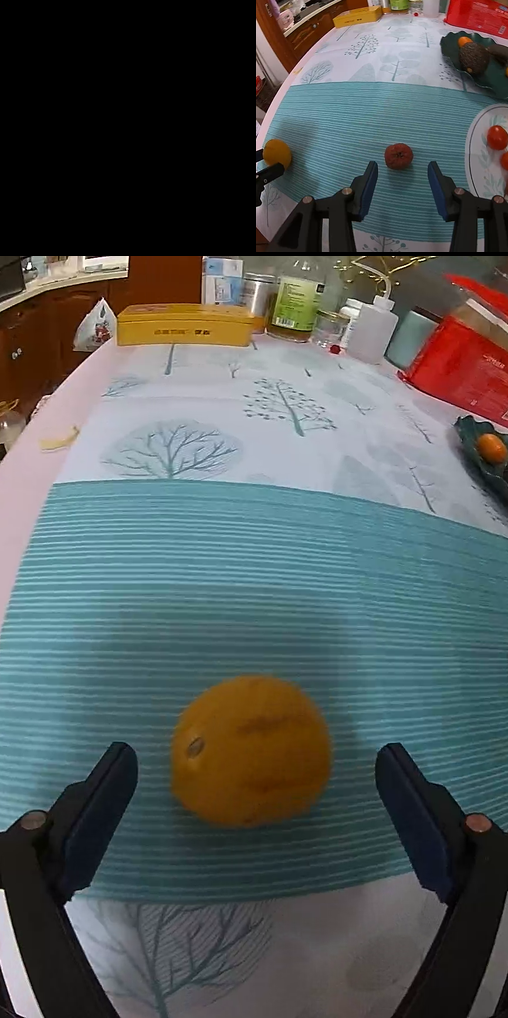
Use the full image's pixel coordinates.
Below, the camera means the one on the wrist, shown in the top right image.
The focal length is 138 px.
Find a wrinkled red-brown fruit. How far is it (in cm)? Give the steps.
Position in the image: (399, 156)
Edge pixels: (384, 158), (413, 154)
Size in pixels = √((413 - 384)² + (158 - 154)²) = 29 px
Real size ≈ 3.2 cm
Depth = focal length · real size / size in pixels = 138 · 3.2 / 29 = 15.2 cm
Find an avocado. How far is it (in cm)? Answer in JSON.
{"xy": [474, 58], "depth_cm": 18.7}
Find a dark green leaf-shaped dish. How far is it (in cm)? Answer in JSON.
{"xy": [449, 45], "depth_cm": 25.7}
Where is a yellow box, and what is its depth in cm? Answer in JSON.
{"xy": [357, 17], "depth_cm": 37.0}
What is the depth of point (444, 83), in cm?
22.4
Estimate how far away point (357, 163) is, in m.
0.170
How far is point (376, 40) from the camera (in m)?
0.308
